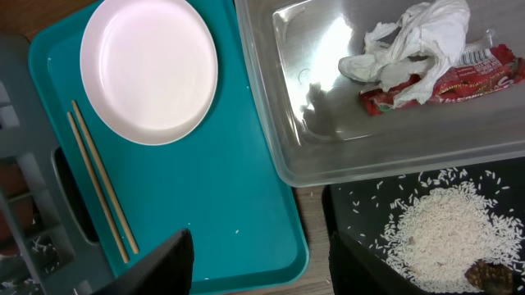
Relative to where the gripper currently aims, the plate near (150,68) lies 140 millimeters to the left and 22 millimeters up.
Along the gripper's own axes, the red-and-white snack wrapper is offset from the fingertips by 205 millimeters to the right, 35 millimeters up and 173 millimeters forward.
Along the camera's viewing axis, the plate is 334 millimeters out.
